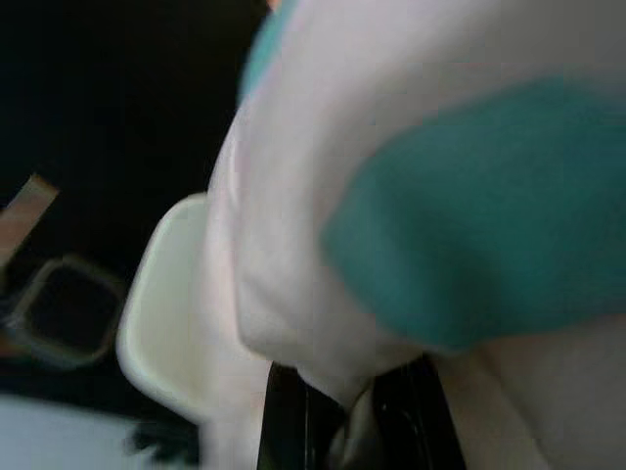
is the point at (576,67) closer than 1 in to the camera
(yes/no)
No.
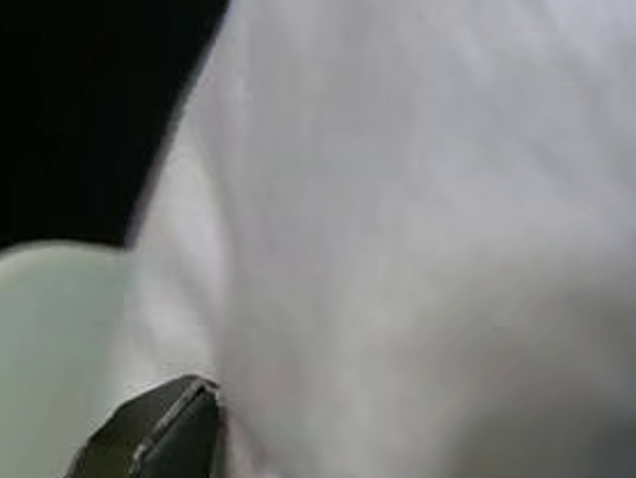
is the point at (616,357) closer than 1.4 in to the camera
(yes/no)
No.
